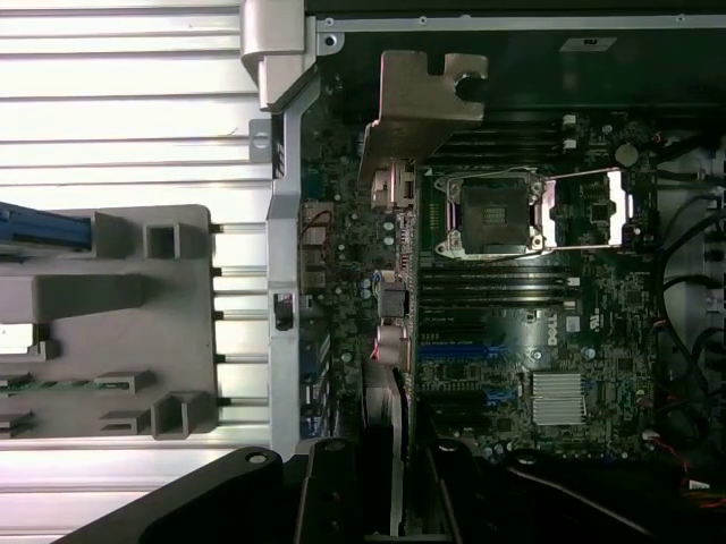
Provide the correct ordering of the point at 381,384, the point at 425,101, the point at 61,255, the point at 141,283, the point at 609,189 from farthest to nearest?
1. the point at 141,283
2. the point at 61,255
3. the point at 609,189
4. the point at 381,384
5. the point at 425,101

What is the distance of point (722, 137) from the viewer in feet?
1.278

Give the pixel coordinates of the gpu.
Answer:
(391, 397)

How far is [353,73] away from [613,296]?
0.935ft

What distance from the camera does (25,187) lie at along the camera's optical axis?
16.14 inches

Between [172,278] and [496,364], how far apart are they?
0.977 ft

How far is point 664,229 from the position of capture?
38.5 centimetres

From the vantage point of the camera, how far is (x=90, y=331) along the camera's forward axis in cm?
40.5

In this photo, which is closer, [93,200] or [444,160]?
[444,160]

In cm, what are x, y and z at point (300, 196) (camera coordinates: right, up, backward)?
(-3.5, 4.5, -25.0)

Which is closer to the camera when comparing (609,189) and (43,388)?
(609,189)

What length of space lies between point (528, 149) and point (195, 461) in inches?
16.11

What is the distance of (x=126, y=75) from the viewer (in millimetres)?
406

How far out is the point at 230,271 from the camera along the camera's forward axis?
1.338 ft

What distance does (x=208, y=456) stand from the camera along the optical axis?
410 millimetres

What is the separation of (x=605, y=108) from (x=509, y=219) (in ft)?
0.414

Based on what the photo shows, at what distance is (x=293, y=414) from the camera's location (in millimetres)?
238

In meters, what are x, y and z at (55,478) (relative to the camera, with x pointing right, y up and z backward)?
(-0.288, -0.189, -0.413)
